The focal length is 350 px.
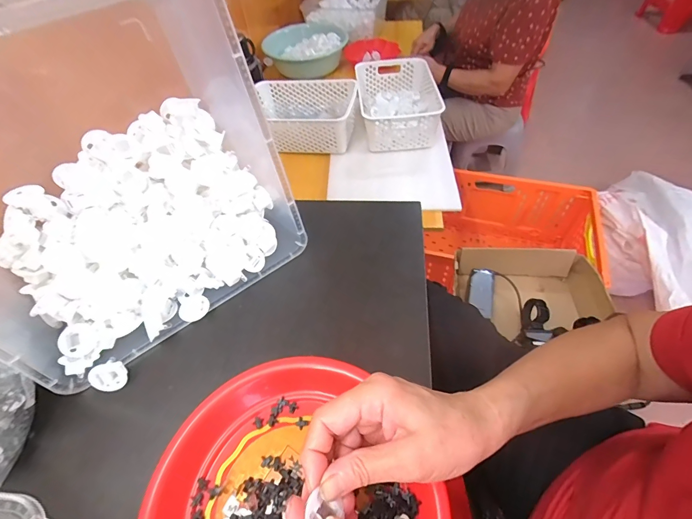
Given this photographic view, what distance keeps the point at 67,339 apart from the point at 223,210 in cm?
21.0

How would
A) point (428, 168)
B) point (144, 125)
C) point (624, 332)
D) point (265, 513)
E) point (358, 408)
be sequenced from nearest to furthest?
point (358, 408), point (265, 513), point (624, 332), point (144, 125), point (428, 168)

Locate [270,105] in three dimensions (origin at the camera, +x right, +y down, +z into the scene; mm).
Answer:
(-225, -457, 1040)

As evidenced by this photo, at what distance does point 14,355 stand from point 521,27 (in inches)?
50.98

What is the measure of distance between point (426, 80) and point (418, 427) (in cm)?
103.0

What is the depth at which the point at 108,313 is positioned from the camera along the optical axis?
377 mm

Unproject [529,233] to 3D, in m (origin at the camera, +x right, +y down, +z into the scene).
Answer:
(0.687, -0.097, 1.311)

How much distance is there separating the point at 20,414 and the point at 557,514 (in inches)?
20.68

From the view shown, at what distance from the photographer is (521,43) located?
3.250ft

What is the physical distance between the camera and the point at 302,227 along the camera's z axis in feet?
1.400

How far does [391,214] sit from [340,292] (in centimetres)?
13.9

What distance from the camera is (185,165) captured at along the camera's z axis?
405 millimetres

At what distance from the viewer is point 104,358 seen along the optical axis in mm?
367

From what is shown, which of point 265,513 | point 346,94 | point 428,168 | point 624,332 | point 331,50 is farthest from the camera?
point 331,50

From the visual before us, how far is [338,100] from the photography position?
1022mm

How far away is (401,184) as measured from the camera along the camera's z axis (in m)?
0.893

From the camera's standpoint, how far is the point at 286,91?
103.6cm

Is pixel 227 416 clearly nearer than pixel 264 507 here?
No

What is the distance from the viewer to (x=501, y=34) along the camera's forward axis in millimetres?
1042

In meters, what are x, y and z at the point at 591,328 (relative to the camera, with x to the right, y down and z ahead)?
(0.231, 0.065, 0.330)

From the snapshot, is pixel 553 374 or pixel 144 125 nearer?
pixel 553 374

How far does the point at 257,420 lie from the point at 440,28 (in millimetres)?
1350
